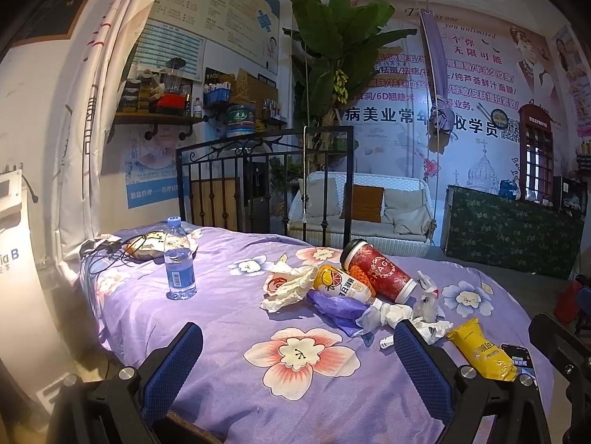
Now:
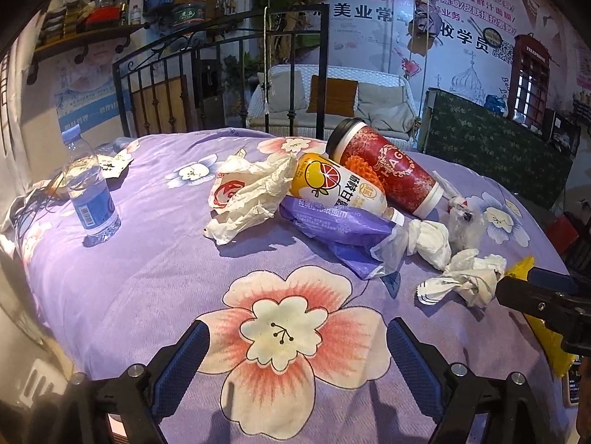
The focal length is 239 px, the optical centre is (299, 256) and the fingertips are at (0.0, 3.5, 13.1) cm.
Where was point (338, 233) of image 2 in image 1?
[336, 310]
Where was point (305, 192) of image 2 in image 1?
[321, 287]
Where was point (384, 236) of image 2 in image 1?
[362, 312]
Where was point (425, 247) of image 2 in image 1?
[390, 319]
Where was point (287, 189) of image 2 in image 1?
[311, 285]
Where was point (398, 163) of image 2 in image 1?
[383, 269]
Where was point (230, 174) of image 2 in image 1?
[278, 273]
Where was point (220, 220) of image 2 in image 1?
[271, 299]
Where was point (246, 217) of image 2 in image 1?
[287, 298]
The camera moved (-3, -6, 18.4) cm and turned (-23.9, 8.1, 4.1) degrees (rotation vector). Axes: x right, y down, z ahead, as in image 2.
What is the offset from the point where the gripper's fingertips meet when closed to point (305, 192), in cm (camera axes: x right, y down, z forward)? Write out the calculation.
Match in image 1: (321, 287)
Lens distortion: too large to triangulate
Estimated depth ≈ 25.4 cm
Right of the camera ≈ 0.7 cm
Down from the camera ≈ -7.0 cm
Offset = (right, down, depth) − fingertips = (0.7, -7.0, 25.4) − (0.0, 3.5, 13.1) = (0.7, -10.5, 12.3) cm
Between the fingers? no
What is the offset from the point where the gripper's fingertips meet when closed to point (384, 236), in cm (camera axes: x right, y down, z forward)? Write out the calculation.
Match in image 1: (362, 312)
Lens distortion: small
Corrected for the turn = (362, 312) rotated by (23.9, -8.1, -4.1) degrees = (326, 207)
Parallax in x = 326 − 384 = -58 px
Pixels from centre = 326 − 299 = 27 px
Depth = (focal length × move right − pixels from centre × move ahead) / parallax = (239 × (-3) − 27 × 18.4) / (-58) = (-717 − 496.8) / (-58) = -1213.8 / (-58) = 20.9 cm
Right of the camera ≈ 7.8 cm
Down from the camera ≈ -1.8 cm
Offset = (right, down, depth) − fingertips = (7.8, -1.8, 20.9) − (0.0, 3.5, 13.1) = (7.8, -5.3, 7.8) cm
Between the fingers? no
